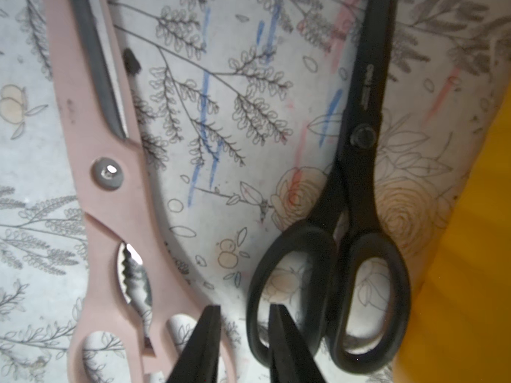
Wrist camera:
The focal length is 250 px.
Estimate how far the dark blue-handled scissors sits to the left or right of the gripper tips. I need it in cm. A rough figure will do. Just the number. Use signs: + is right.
+4
